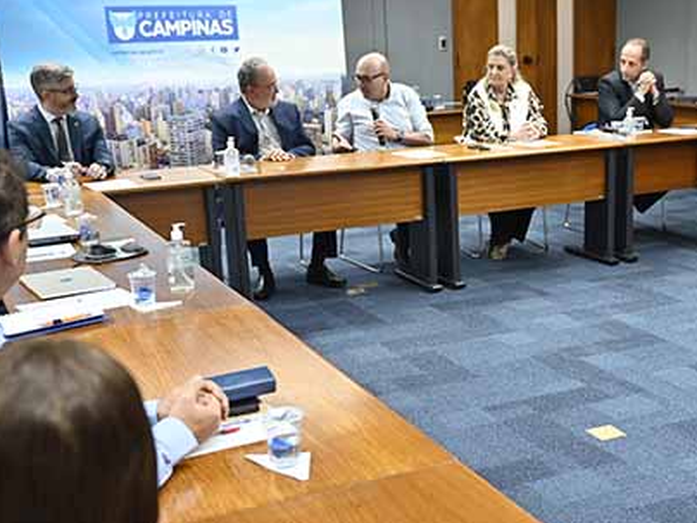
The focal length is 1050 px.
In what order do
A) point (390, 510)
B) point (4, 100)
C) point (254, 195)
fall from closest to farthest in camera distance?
1. point (390, 510)
2. point (254, 195)
3. point (4, 100)

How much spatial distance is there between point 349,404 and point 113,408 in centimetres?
141

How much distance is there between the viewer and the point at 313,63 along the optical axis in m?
8.59

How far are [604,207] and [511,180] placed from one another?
2.36 feet

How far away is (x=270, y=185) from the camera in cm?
560

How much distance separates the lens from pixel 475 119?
22.0 feet

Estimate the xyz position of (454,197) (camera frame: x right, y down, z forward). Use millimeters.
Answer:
(591, -353, 5861)

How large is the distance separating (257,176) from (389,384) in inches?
62.2

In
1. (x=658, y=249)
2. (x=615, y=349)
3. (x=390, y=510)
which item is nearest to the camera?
(x=390, y=510)

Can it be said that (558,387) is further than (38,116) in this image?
No

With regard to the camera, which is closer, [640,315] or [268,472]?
[268,472]

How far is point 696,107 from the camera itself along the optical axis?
8856mm

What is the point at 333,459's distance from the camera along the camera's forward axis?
2.02m

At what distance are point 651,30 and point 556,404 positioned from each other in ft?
23.1

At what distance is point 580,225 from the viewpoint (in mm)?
7573

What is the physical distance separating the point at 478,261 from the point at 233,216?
181 cm

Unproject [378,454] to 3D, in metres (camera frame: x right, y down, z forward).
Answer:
(0.06, 0.38, 2.03)

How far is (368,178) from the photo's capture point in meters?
5.76

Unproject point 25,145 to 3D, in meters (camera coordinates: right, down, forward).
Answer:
(-1.69, -0.60, 5.81)

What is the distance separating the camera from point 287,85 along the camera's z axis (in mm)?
8503

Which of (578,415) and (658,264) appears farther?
(658,264)

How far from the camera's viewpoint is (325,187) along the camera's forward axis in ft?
18.7

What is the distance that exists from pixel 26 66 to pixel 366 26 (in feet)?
10.4
